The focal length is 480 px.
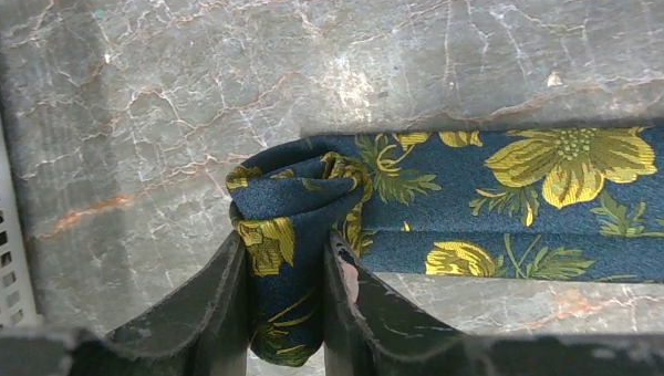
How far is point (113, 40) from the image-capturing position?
0.20m

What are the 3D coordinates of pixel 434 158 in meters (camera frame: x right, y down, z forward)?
(0.034, -0.010, 0.163)

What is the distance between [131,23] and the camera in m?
0.19

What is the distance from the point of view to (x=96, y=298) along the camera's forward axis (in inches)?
9.27

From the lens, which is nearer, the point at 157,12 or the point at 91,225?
the point at 157,12

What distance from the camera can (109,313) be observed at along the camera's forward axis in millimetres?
236

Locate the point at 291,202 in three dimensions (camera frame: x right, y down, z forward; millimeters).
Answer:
(-10, 4, 121)

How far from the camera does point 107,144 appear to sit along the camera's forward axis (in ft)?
0.69

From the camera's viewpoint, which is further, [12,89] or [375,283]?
[12,89]

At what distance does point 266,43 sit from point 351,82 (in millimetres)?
36

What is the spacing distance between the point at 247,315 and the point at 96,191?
13.9 cm

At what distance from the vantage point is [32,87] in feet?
0.70

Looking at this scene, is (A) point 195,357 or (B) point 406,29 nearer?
(A) point 195,357

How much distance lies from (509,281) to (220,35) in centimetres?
14.2

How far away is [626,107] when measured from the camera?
154 millimetres

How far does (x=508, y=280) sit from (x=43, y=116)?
21.5cm

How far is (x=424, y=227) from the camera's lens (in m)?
0.17

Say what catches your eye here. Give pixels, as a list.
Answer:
- navy tie (535, 202)
